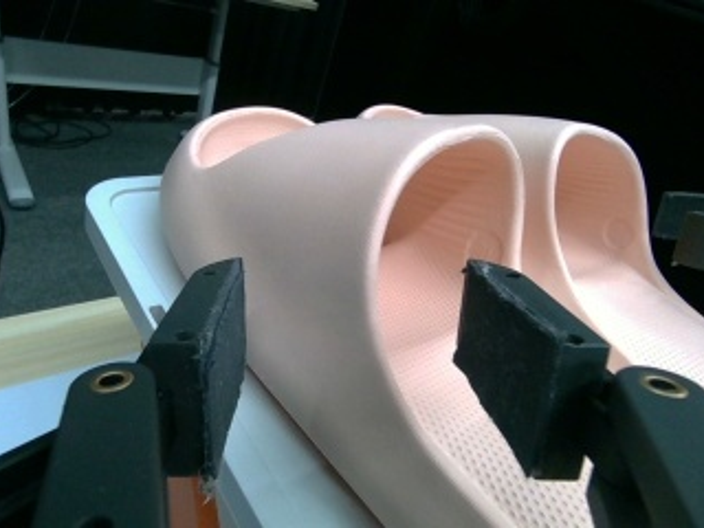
### what depth is the strap wall seen at x=342, y=221 at
(Unit: mm) No need to be exact. Leave out the unit.
123

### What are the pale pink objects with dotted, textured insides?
They are a pair of open-toed slide slippers.

### Range to pixel x=124, y=106? (Unit: mm) No need to be exact. Leave out the unit.
2073

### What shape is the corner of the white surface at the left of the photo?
The corner is rounded.

### Checking: how far is pixel x=126, y=405 from the strap wall seen at x=342, y=221? (Unit: mm) No need to be exact. Leave out the unit.
76

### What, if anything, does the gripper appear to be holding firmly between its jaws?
Nothing appears firmly gripped; a slipper's side is between the open jaws.

### When you look at this photo, can you tell me which of the two, pixel x=405, y=403 or pixel x=606, y=416, is positioned farther away from the camera that took it?
pixel x=405, y=403

